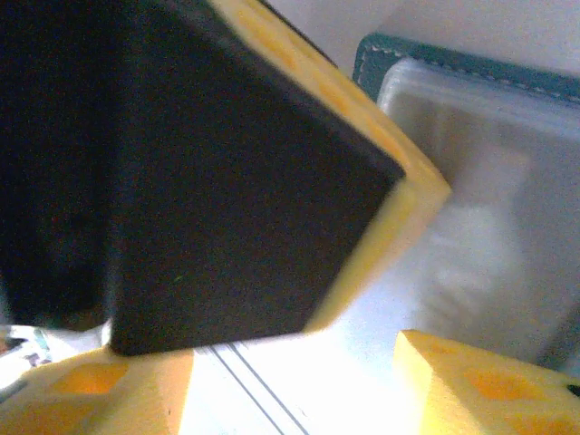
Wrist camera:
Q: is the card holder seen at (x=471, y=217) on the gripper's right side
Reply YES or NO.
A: YES
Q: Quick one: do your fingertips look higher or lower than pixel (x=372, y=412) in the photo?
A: higher
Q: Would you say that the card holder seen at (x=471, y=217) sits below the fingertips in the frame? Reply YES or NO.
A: NO
